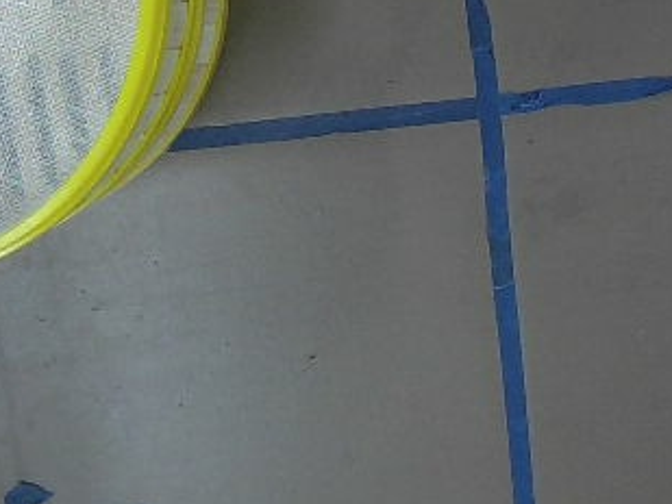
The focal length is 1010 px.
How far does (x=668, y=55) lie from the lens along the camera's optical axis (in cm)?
43.6

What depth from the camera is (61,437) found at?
1.631ft

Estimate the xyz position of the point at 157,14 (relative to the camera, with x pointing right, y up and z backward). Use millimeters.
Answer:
(-58, 77, -325)

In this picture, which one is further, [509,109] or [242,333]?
[242,333]

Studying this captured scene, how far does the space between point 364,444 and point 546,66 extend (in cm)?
19.6

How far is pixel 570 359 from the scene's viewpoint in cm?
47.2

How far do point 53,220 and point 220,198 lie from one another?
0.418 ft

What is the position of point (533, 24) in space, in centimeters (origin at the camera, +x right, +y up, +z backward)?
(8.7, 10.0, -43.7)

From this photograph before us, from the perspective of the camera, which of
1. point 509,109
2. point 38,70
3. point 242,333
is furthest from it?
point 242,333

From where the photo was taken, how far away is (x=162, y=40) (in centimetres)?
33.1

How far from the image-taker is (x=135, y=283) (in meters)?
0.477

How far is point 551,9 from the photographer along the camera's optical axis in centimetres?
43.5

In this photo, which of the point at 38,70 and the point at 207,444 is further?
the point at 207,444

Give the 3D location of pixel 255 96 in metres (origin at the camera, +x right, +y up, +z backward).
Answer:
(-0.036, 0.070, -0.452)

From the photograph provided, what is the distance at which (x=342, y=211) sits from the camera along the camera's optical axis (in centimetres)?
46.2

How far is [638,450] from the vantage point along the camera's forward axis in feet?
1.575

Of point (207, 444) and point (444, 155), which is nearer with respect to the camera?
point (444, 155)

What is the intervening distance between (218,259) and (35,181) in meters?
0.113

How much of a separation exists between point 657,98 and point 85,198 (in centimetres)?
25.0

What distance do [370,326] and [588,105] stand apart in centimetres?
14.2

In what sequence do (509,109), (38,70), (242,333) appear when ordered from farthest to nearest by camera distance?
1. (242,333)
2. (509,109)
3. (38,70)

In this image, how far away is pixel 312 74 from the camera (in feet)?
1.471

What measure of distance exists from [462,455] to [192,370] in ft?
0.437
